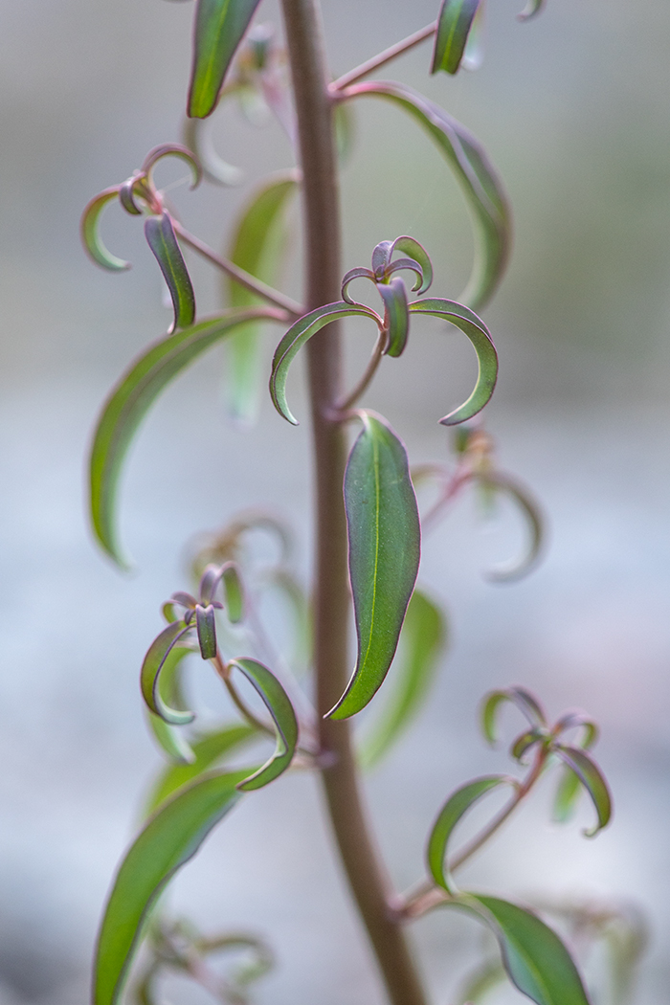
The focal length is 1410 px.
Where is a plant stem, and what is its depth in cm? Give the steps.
Position in the image: (383, 57)
Opposite edges: (330, 89), (435, 25)
Apparent size = √((435 − 330)² + (89 − 25)²) = 123 px
Actual size ≈ 1.7 cm
Depth = focal length × actual size ÷ apparent size = 1410 × 1.7 ÷ 123 = 19.5 cm
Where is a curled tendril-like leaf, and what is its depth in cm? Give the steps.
Position in the image: (94, 234)
Opposite edges: (96, 196), (104, 267)
Apparent size = √((104 − 96)² + (267 − 196)²) = 71 px
Actual size ≈ 1.0 cm
Depth = focal length × actual size ÷ apparent size = 1410 × 1.0 ÷ 71 = 19.9 cm
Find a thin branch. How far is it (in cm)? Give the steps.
Position in the image: (241, 275)
Opposite edges: (173, 225), (301, 316)
Apparent size = √((301 − 173)² + (316 − 225)²) = 157 px
Actual size ≈ 2.2 cm
Depth = focal length × actual size ÷ apparent size = 1410 × 2.2 ÷ 157 = 19.8 cm
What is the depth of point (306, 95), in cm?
18.8
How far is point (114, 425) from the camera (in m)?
0.21
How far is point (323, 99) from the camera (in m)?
0.19
